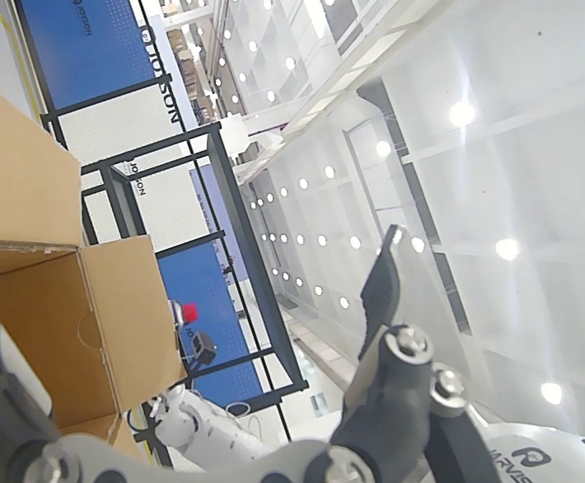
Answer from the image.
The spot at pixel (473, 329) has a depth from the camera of 5.75 m.
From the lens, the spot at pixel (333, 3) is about 5.29 m away.
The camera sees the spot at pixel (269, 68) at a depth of 6.15 m.
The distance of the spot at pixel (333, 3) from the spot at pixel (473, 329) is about 4.64 m.
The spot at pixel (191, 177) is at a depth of 3.17 m.
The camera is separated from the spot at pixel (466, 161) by 5.11 m.
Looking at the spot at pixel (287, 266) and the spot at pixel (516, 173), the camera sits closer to the spot at pixel (516, 173).
